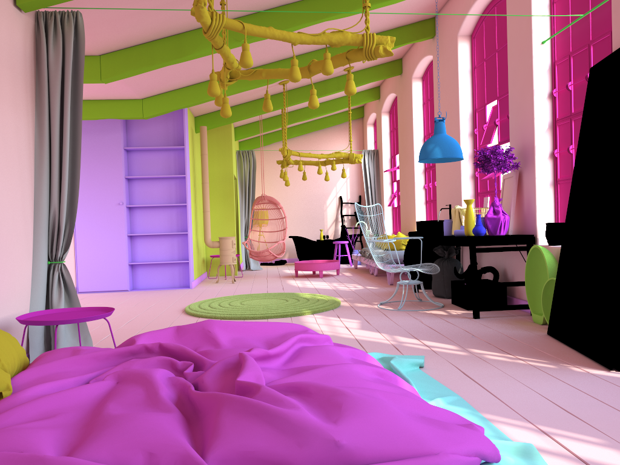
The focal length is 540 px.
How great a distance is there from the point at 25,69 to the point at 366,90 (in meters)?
9.14

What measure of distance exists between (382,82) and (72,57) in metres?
8.72

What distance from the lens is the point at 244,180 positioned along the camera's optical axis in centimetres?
1241

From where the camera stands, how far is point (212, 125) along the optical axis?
1003 centimetres

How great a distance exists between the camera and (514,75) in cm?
574

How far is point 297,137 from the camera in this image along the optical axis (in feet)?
47.2

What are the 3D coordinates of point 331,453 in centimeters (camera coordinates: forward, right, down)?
(154, 6, 62)

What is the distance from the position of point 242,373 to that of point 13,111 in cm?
307

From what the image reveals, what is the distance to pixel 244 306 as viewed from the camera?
635cm

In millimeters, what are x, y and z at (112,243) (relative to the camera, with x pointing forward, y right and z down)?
(8709, -3206, 81)

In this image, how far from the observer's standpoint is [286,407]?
1.63 meters

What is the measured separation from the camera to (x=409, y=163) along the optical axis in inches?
395

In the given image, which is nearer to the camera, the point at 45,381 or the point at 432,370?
the point at 45,381

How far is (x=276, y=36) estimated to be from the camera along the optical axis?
4.03 m

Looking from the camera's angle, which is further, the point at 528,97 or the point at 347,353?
the point at 528,97

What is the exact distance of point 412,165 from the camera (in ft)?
32.2

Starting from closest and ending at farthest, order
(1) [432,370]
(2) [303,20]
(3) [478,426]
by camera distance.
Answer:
1. (3) [478,426]
2. (1) [432,370]
3. (2) [303,20]

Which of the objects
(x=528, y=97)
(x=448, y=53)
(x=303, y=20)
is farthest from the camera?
(x=448, y=53)

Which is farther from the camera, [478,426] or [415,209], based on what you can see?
[415,209]

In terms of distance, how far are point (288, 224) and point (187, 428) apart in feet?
41.8

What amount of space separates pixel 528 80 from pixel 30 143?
4.64 metres

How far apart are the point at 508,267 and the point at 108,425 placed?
5293 millimetres

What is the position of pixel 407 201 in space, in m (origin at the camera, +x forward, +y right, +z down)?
(10.29, 1.86, -0.72)
